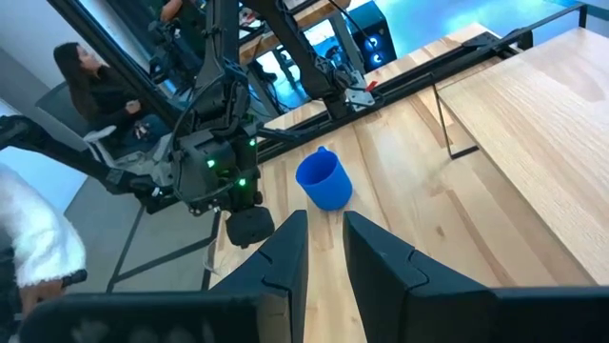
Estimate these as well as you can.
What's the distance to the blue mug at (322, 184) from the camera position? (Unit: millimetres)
About 535 mm

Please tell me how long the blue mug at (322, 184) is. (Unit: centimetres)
About 11.5 cm

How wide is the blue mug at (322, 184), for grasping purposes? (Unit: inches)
About 3.1 in

